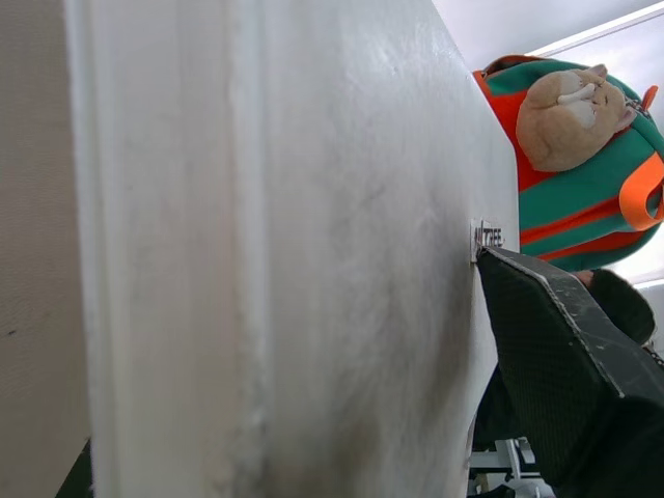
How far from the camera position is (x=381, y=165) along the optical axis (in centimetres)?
6.5

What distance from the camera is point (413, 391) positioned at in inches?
2.85

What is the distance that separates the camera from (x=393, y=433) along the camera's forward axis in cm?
6.7

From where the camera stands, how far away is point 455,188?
3.92 inches

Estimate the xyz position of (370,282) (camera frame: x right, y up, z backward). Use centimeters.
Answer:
(0.6, -0.5, -6.2)

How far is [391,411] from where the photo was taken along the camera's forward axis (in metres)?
0.066

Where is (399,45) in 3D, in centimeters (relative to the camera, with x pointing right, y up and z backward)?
(1.2, 3.8, -7.4)

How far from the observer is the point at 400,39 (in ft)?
0.246

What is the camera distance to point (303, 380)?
52 mm

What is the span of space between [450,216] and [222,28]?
2.56 inches

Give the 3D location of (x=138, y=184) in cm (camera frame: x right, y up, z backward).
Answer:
(-2.3, 0.8, -4.8)

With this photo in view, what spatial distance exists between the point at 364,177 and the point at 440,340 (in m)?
0.041

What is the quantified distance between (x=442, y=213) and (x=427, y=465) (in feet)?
0.167

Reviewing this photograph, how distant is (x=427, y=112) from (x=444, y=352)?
5.0 centimetres

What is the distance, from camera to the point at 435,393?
82 mm

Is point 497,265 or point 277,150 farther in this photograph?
point 497,265

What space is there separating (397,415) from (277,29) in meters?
0.060

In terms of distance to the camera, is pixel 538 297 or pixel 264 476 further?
pixel 538 297

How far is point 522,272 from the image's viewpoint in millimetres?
79

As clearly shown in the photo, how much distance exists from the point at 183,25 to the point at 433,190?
0.181 feet

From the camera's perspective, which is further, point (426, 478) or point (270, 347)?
point (426, 478)
